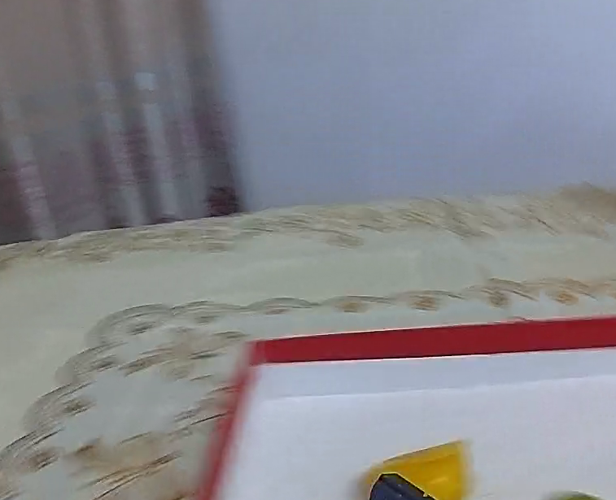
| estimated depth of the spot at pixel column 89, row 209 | 1085 millimeters |
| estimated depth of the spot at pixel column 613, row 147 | 1113 millimeters |
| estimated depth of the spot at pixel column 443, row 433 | 283 millimeters |
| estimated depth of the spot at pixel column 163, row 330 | 423 millimeters |
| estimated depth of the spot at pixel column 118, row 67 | 1180 millimeters |
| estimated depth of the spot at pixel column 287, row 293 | 469 millimeters |
